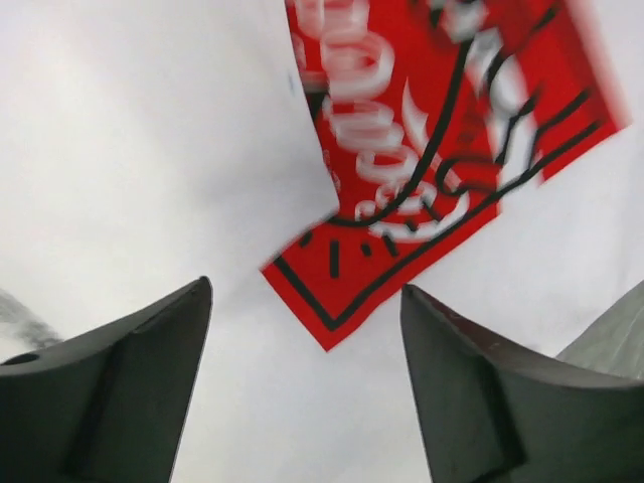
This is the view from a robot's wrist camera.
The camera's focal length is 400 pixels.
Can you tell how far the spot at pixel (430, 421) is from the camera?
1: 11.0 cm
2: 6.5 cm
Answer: 1
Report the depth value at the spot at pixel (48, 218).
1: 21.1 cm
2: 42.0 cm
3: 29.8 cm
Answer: 1
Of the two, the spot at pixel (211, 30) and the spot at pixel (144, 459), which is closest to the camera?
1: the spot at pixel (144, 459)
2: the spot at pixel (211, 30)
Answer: 1
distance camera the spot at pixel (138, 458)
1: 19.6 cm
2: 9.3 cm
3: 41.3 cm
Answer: 2
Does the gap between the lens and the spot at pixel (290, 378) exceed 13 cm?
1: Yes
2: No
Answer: 1
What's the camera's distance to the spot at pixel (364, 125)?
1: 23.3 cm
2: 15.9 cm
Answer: 1
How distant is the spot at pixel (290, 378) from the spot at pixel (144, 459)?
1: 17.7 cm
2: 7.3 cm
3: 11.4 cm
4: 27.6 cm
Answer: 1
